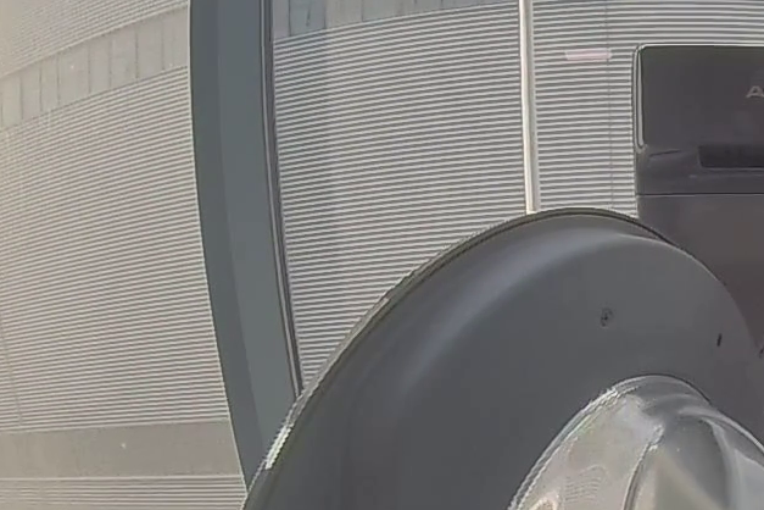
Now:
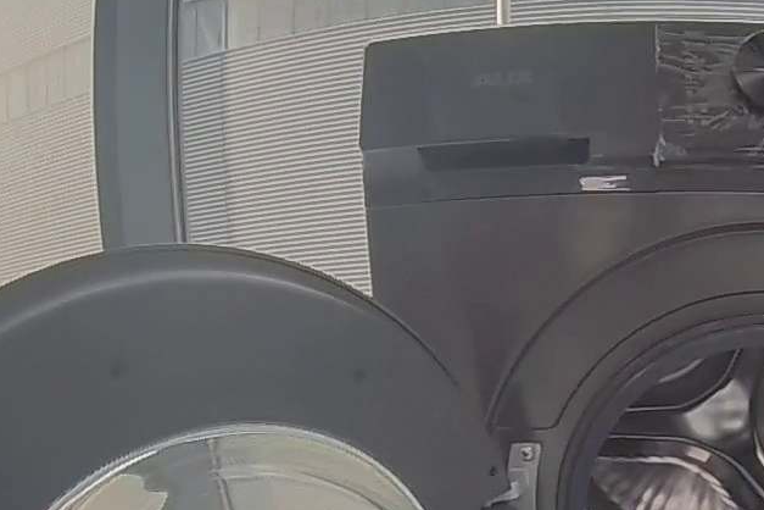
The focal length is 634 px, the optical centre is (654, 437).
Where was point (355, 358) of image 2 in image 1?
[715, 324]
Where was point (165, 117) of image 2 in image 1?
[260, 108]
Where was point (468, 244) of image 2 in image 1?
[736, 233]
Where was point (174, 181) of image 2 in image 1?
[270, 172]
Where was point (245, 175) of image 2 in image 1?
[347, 167]
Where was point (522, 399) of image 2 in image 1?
out of view
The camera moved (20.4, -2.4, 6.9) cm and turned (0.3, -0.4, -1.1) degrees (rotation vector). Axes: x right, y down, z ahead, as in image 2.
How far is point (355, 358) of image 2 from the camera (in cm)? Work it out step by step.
Same point in image 1: (715, 324)
Lens distortion: too large to triangulate
Estimated depth ≈ 32.2 cm
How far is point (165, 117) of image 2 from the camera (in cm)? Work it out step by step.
Same point in image 1: (260, 108)
Lens distortion: too large to triangulate
Estimated depth ≈ 94.1 cm
